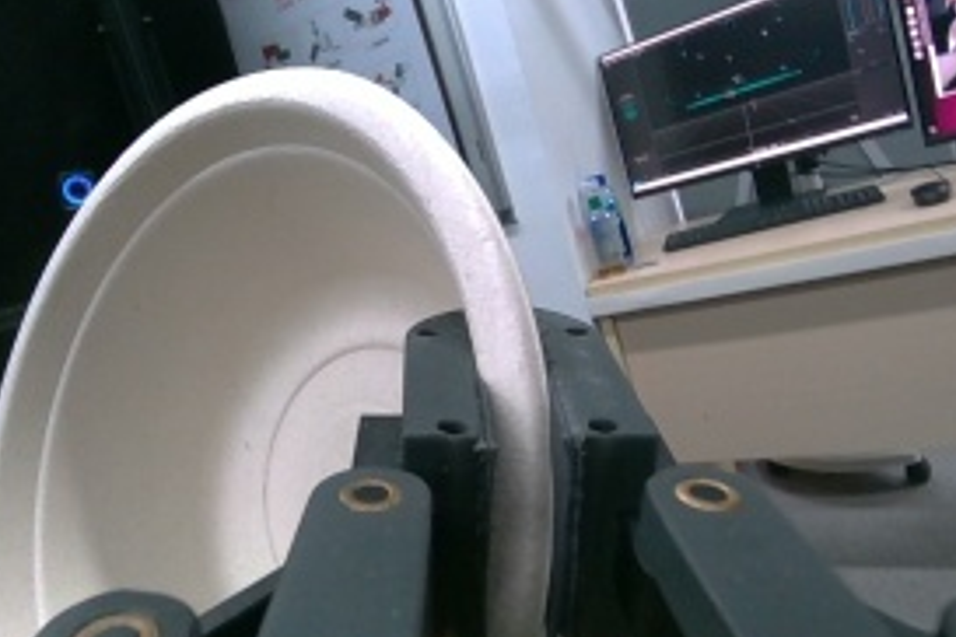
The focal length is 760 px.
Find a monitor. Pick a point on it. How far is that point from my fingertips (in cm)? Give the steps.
Where the fingertips would meet: at (492, 369), depth ≈ 11.2 cm
Monitor: at (765, 82), depth ≈ 163.5 cm
Ahead = object depth − fingertip depth = 163.5 − 11.2 = 152.3 cm
Right of the fingertips ≈ 70.9 cm
Down from the fingertips ≈ -53.1 cm
Total distance = √(ahead² + right² + down²) = √(152.3² + 70.9² + (-53.1)²) = 176.2 cm
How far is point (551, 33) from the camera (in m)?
1.628
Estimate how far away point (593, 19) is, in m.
1.851
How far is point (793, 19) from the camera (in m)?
1.573
